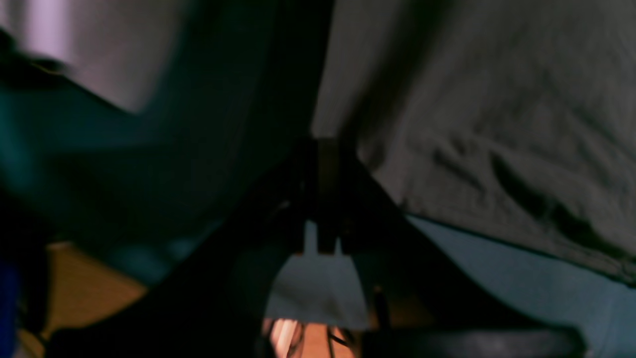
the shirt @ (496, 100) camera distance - 17 cm
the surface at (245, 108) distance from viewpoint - 13 cm
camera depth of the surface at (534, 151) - 18 cm
